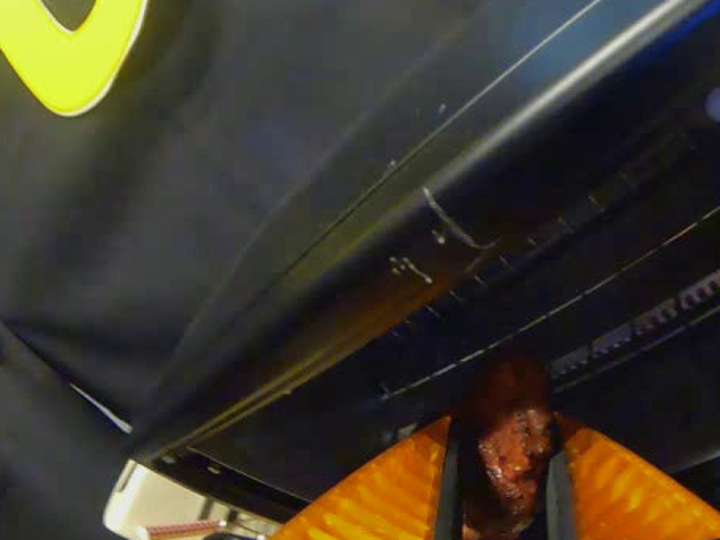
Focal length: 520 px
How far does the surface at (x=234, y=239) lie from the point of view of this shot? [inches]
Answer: 21.0 inches.
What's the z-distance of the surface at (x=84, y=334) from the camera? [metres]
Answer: 0.716 metres.
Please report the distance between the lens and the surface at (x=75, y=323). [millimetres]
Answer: 707 millimetres.
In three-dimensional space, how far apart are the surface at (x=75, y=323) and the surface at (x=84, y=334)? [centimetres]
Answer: 2.4 centimetres.
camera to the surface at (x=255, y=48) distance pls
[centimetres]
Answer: 39.7 centimetres.
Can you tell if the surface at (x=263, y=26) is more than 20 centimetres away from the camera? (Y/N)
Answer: Y.
